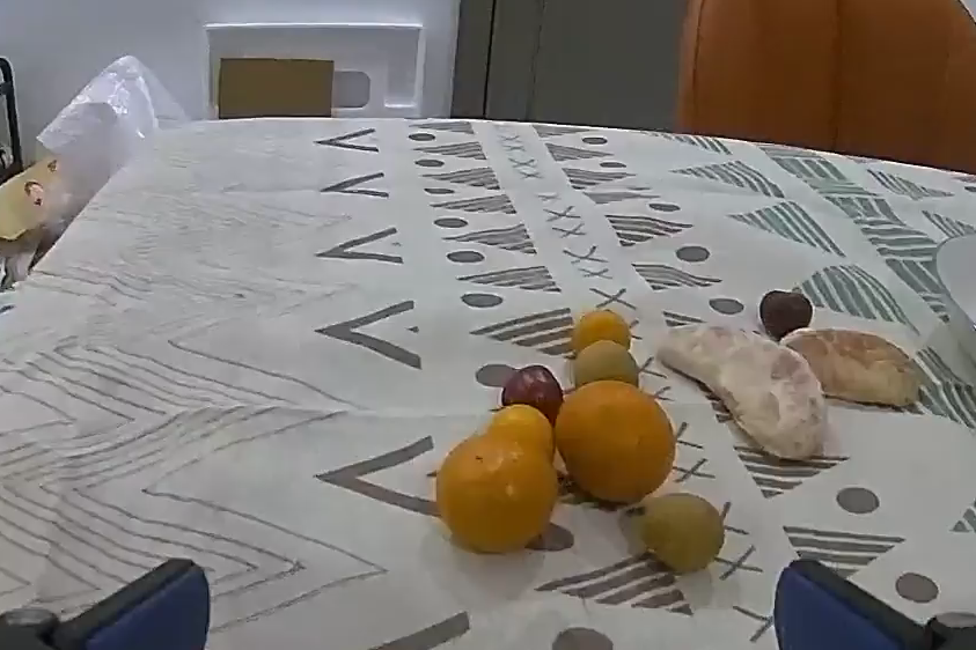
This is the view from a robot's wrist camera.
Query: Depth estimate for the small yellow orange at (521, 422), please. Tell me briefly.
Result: The depth is 29.3 cm.
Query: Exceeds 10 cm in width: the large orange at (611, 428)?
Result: no
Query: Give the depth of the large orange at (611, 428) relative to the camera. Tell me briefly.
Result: Looks like 28.6 cm.
